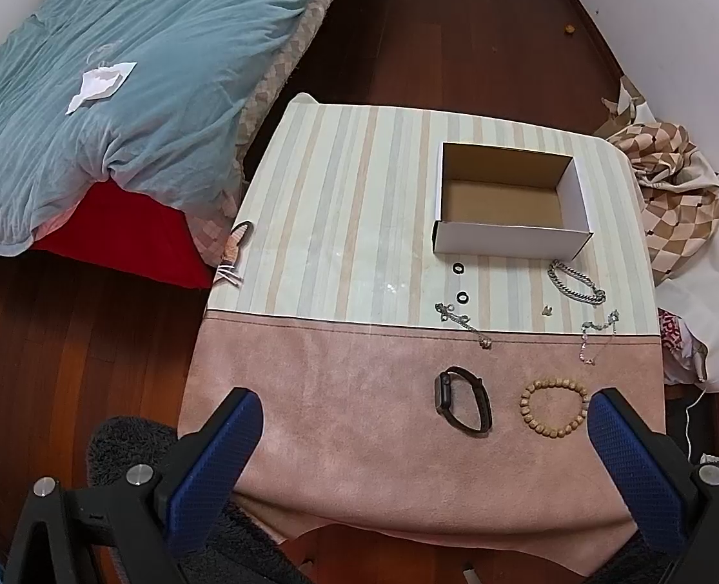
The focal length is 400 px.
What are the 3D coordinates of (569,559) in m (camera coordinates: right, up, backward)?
(0.233, -0.327, -0.345)

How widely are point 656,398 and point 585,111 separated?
1207 mm

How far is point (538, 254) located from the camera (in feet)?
1.441

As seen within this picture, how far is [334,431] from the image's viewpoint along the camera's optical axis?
0.399 meters

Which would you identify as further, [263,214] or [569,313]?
[263,214]

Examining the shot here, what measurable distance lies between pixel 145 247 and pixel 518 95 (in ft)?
4.126

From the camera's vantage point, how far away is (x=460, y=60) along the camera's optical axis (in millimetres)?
1297

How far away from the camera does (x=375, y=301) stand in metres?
0.451

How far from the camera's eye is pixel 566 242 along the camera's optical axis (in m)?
0.404

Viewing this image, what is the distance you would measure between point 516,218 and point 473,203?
0.059 metres

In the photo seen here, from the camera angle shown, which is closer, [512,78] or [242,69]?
[242,69]

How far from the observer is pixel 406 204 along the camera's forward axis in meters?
0.501

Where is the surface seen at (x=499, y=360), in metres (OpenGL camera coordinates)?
(0.151, -0.076, -0.409)

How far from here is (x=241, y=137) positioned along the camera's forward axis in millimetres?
623

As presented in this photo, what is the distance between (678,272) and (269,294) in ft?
2.868

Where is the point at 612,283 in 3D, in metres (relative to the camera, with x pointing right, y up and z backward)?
(0.318, 0.008, -0.427)

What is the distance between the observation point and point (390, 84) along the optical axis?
125.8 cm

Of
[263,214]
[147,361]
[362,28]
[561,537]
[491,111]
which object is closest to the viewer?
[561,537]

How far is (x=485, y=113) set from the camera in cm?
116.6

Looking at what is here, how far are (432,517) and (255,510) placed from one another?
195mm

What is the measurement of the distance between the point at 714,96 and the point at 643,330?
0.855m

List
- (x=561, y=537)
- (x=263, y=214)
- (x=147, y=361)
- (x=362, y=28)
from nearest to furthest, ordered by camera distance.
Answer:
1. (x=561, y=537)
2. (x=263, y=214)
3. (x=147, y=361)
4. (x=362, y=28)

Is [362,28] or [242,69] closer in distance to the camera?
[242,69]
